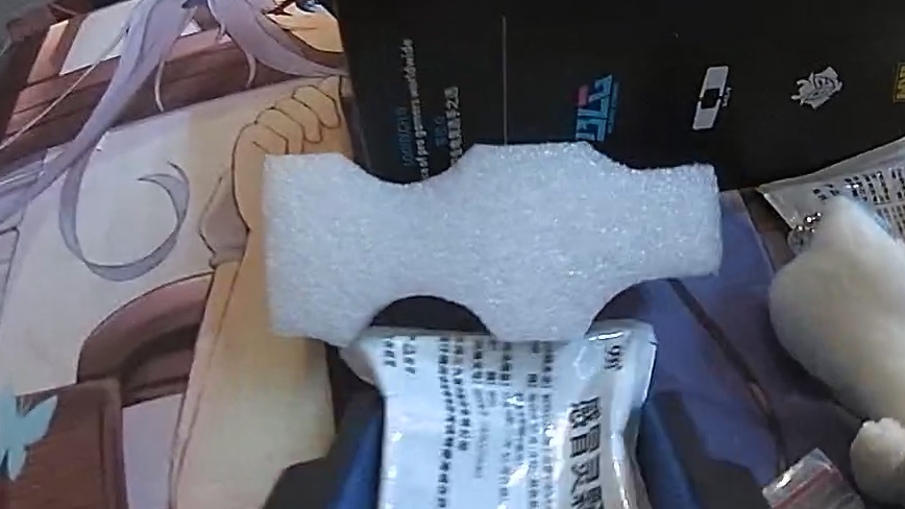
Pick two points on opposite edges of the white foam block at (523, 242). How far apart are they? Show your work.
Real span ≈ 9.6 cm
Opposite edges: (266, 249), (719, 238)
Span in pixels = √((719 - 266)² + (249 - 238)²) = 453 px
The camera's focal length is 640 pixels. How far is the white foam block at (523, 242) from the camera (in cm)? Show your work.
Distance = focal length × real span / span in pixels = 640 × 9.6 / 453 = 13.6 cm
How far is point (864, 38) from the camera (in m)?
0.14
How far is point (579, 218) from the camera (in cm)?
13.1
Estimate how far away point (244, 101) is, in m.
0.20
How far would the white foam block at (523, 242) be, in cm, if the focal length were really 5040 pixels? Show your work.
Distance = focal length × real span / span in pixels = 5040 × 9.6 / 453 = 106.8 cm
